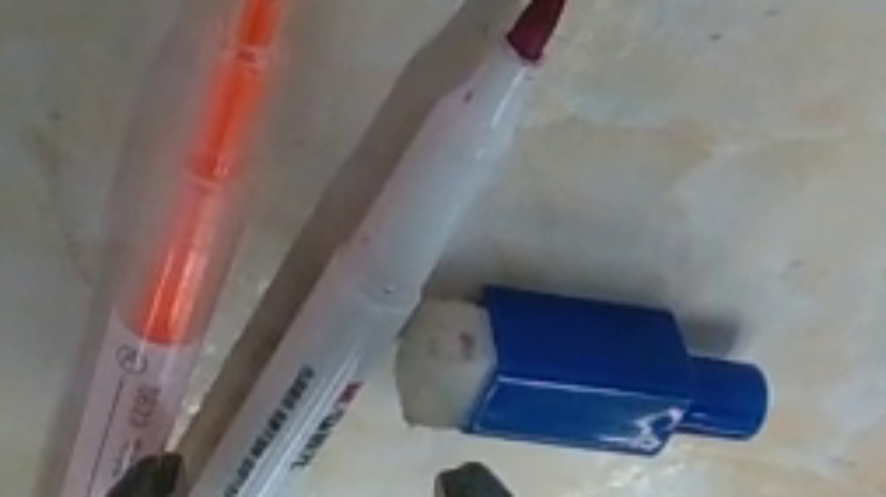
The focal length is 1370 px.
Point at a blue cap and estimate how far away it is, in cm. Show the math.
Pixel: (590, 372)
Edge pixels: (611, 449), (631, 307)
Span in pixels = √((631 − 611)² + (449 − 307)²) = 143 px
True span ≈ 1.6 cm
Depth = focal length × true span / span in pixels = 1370 × 1.6 / 143 = 15.3 cm
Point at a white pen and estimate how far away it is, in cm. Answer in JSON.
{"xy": [365, 295], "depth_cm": 13.8}
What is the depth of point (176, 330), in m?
0.143
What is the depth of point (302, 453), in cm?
15.2
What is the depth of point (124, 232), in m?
0.139
